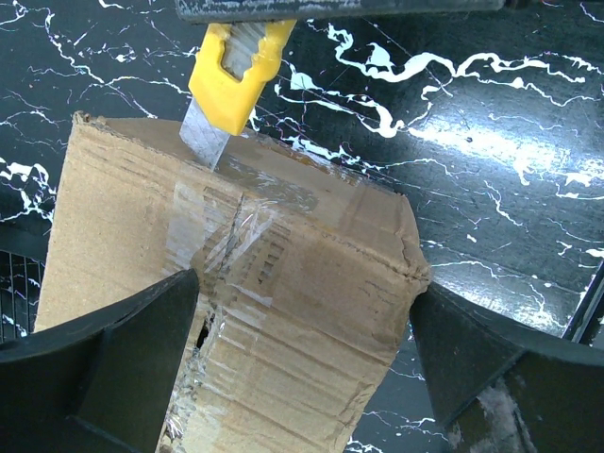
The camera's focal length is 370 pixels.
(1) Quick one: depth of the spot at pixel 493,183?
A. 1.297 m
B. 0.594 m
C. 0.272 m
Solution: C
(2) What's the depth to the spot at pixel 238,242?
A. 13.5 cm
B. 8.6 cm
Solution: A
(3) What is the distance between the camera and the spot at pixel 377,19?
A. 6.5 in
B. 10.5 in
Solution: B
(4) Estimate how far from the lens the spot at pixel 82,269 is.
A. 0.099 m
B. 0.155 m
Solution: B
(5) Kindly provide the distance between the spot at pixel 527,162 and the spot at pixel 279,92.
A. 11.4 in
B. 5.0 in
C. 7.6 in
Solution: C
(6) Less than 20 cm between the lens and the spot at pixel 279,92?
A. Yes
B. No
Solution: B
